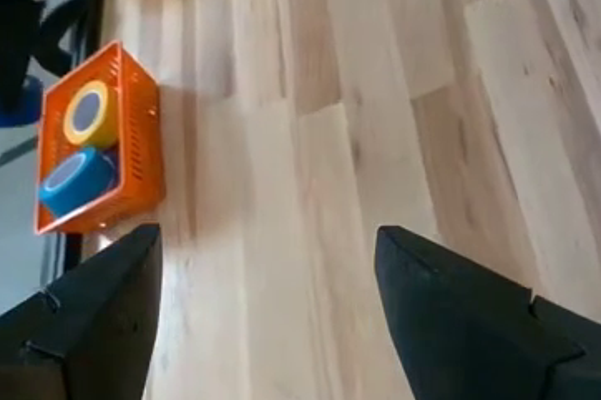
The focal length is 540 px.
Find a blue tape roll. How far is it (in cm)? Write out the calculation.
Location: (80, 180)
Edge pixels: (42, 204), (109, 159)
Size in pixels = √((109 − 42)² + (204 − 159)²) = 81 px
True size ≈ 6.4 cm
Depth = focal length × true size ÷ size in pixels = 540 × 6.4 ÷ 81 = 42.7 cm
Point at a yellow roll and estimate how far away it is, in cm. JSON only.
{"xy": [90, 118], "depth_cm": 48.4}
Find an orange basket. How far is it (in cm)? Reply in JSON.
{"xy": [135, 195], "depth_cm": 42.5}
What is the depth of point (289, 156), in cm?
38.4
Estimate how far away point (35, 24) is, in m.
0.336
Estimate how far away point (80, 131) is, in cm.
47.1
